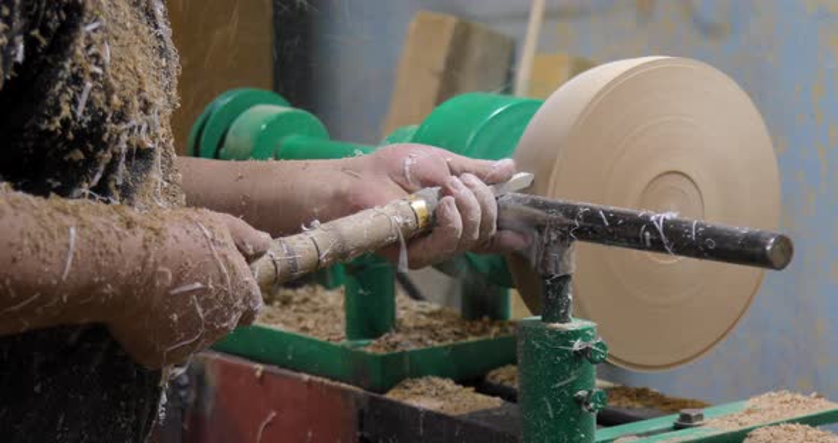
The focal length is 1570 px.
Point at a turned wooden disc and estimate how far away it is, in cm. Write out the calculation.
Position in the image: (655, 171)
Opposite edges: (644, 60), (666, 367)
Apparent size = √((666 − 644)² + (367 − 60)²) = 308 px
Real size ≈ 30.3 cm
Distance = focal length × real size / apparent size = 1570 × 30.3 / 308 = 154.5 cm
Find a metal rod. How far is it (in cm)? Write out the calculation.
Position in the image: (645, 230)
Opposite edges: (500, 208), (793, 253)
Apparent size = √((793 − 500)² + (253 − 208)²) = 296 px
Real size ≈ 24.9 cm
Distance = focal length × real size / apparent size = 1570 × 24.9 / 296 = 132.1 cm
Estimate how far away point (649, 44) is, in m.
2.14
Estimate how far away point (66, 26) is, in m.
1.15
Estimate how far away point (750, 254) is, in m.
1.25
